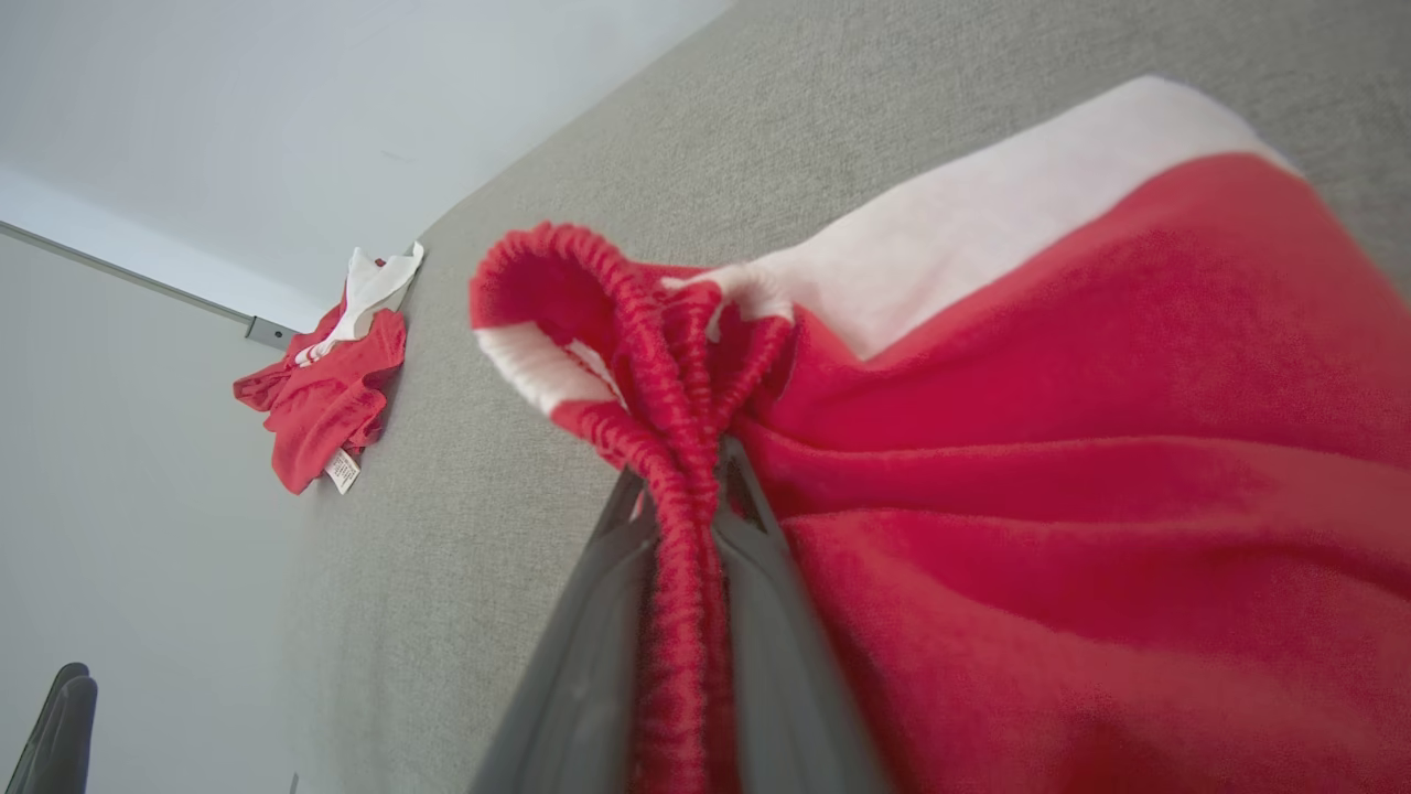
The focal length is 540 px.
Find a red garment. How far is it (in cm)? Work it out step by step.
Position in the image: (321, 398)
Edges: (275, 432), (404, 337)
Apparent size = sqrt((404 - 275)**2 + (432 - 337)**2) = 160 px
Actual size ~ 12.5 cm
Depth = focal length * actual size / apparent size = 540 * 12.5 / 160 = 42.2 cm
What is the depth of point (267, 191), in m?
0.720
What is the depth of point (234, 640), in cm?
88.1
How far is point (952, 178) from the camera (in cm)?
13.2
